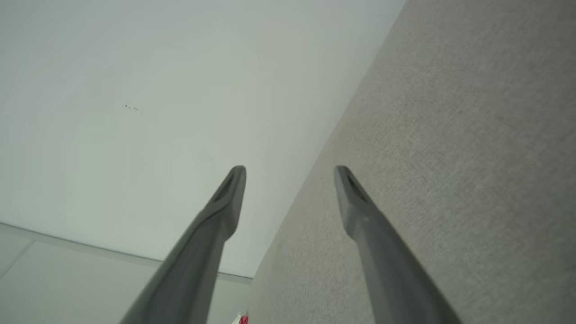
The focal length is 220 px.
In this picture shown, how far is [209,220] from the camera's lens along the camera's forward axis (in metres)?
0.078

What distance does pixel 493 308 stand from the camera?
0.402ft

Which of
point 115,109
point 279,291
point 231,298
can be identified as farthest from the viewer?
point 231,298

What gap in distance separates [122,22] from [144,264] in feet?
3.386

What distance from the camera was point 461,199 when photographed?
0.159 metres

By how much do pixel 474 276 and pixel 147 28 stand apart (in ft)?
2.354

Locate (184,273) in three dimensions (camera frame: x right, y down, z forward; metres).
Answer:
(-0.029, 0.032, 0.062)

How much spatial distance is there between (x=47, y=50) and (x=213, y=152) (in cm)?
51.3

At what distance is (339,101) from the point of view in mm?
611

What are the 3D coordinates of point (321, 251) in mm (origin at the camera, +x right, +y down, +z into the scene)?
(49, 132, 318)

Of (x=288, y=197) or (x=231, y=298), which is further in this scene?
(x=231, y=298)

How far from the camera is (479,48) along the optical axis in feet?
0.597

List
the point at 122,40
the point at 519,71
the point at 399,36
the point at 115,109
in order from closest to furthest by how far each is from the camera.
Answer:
the point at 519,71 → the point at 399,36 → the point at 122,40 → the point at 115,109

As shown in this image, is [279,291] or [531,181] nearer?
[531,181]

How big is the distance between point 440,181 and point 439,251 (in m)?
0.056

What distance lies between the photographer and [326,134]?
2.188ft

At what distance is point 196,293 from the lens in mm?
60

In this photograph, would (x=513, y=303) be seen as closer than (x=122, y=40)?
Yes

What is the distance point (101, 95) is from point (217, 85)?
34.4 centimetres

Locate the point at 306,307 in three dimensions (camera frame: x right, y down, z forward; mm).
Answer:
(27, 208, 307)

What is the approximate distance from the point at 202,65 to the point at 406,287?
2.075 feet

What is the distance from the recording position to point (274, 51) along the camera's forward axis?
545mm

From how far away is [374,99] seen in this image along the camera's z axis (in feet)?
1.062
